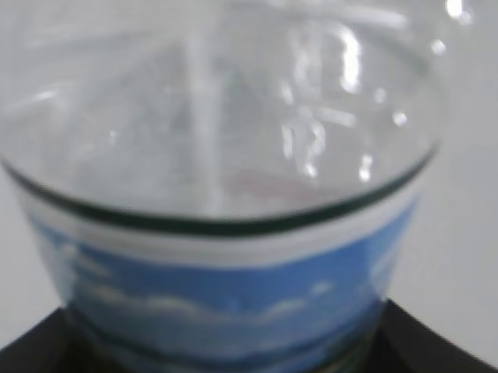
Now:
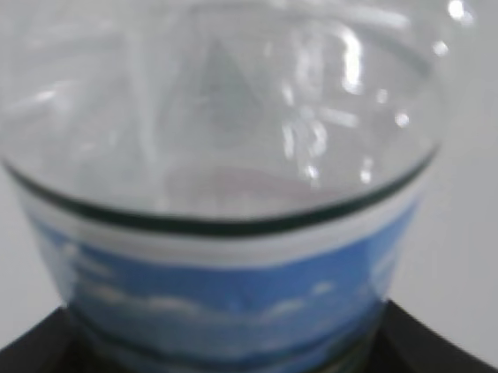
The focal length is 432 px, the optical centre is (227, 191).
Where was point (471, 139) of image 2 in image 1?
[475, 138]
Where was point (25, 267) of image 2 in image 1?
[30, 269]
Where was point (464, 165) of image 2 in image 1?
[469, 164]
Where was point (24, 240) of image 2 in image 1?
[29, 242]
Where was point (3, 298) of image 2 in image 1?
[9, 300]
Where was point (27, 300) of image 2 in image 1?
[33, 302]
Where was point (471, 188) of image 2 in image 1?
[476, 187]
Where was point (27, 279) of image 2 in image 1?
[33, 281]
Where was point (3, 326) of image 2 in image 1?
[9, 328]
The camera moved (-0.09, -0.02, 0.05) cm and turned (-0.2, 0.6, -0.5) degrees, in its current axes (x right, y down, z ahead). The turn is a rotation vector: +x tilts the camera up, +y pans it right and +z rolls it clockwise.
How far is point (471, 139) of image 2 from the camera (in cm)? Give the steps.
Match in image 1: (475, 138)
Lens distortion: small
Corrected for the turn = (475, 138) rotated by (0.2, -0.6, 0.5) degrees = (470, 139)
Parallax in x = 470 - 471 = -1 px, too small to triangulate
Depth ≈ 32.8 cm
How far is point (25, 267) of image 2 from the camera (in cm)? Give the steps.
Match in image 1: (30, 269)
Lens distortion: small
Corrected for the turn = (30, 269) rotated by (0.2, -0.6, 0.5) degrees = (24, 266)
Parallax in x = 24 - 25 = -1 px, too small to triangulate
Depth ≈ 37.9 cm
